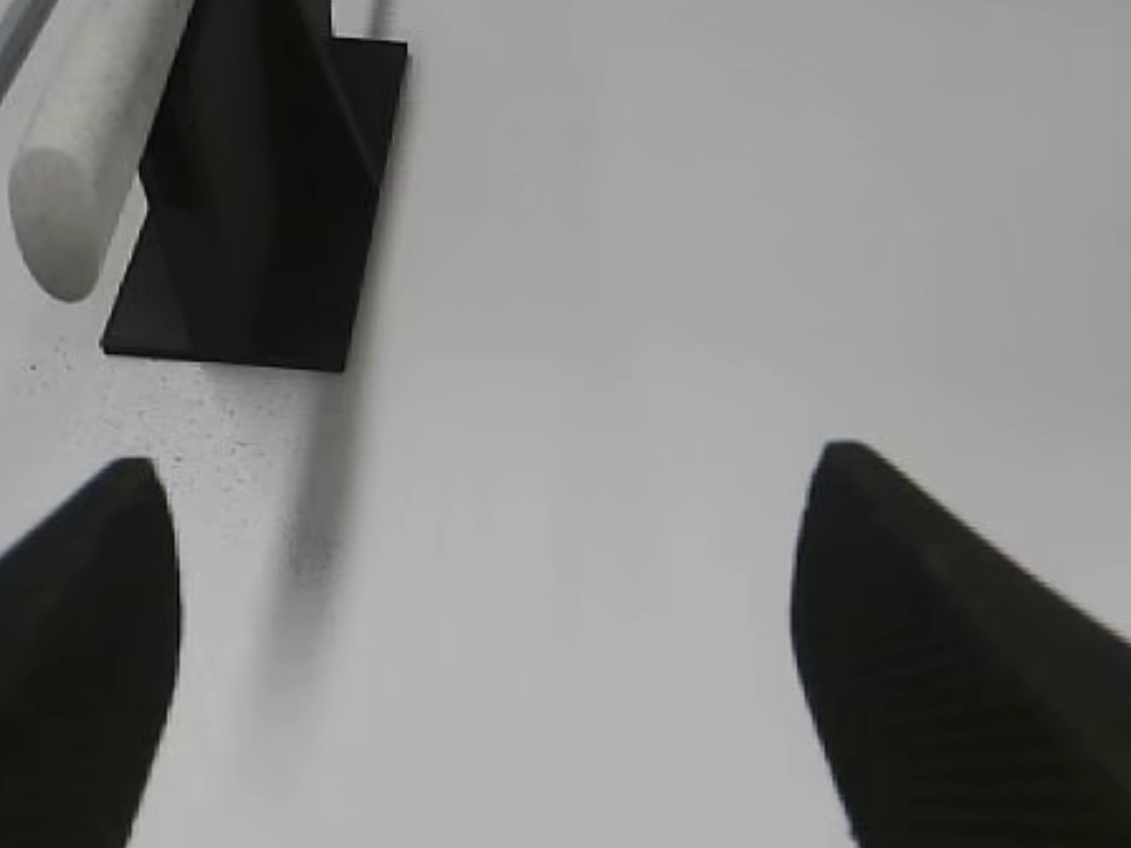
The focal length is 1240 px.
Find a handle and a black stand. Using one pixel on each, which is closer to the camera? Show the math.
Handle: at (112, 79), depth: about 26.8 cm
Black stand: at (264, 105), depth: about 38.4 cm
Depths: 26.8 < 38.4
Closer: handle
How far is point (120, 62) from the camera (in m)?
0.272
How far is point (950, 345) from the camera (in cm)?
41.1
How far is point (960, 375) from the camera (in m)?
0.404
